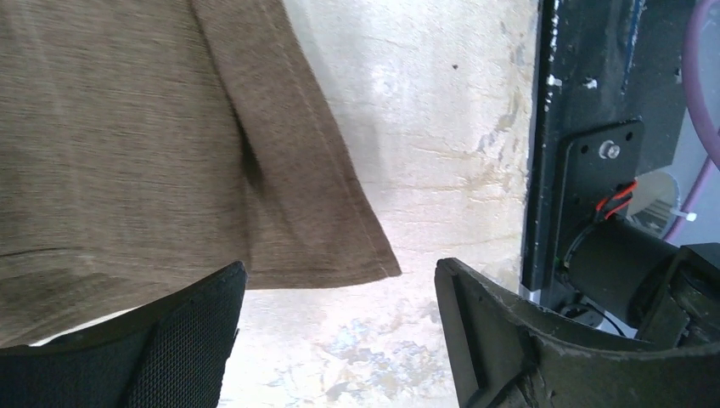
| camera range to the spot at column 340, row 353 | 26.1 cm. |
| camera range to the spot at column 532, row 306 | 9.7 cm. |
| camera range to the spot at column 648, row 168 | 28.6 cm. |
| camera range to the spot at column 664, row 59 | 24.6 cm. |
| camera range to the spot at column 375, row 249 | 18.0 cm. |
